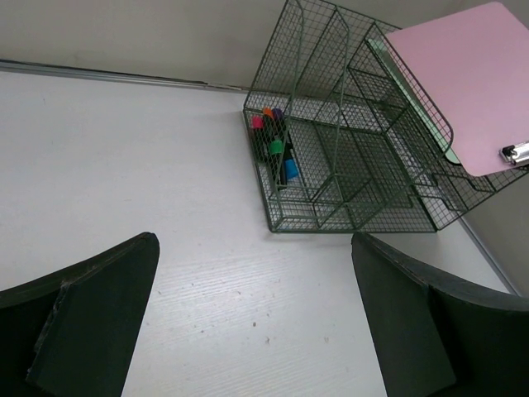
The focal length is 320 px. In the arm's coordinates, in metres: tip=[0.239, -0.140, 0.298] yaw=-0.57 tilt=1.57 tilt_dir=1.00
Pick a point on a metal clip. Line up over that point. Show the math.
Metal clip: at (515, 155)
Where the gripper would land: (171, 372)
Gap right in the picture ≈ 0.374 m
Gap up in the picture ≈ 0.236 m
Picture right, in the arm's axes = (cos(yaw), sin(yaw)) = (cos(-0.57), sin(-0.57)) = (0.842, -0.540)
Picture up, in the arm's axes = (-sin(yaw), cos(yaw)) = (0.540, 0.842)
Move = gap right * picture right + gap up * picture up = 0.374 * (0.842, -0.540) + 0.236 * (0.540, 0.842) = (0.442, -0.003) m
Target = tip + move = (0.239, -0.140) + (0.442, -0.003) = (0.681, -0.143) m
Distance to move = sqrt(0.442^2 + (-0.003)^2) = 0.442 m
Already lined up (within 0.02 m)? 0.442 >= 0.02, so no
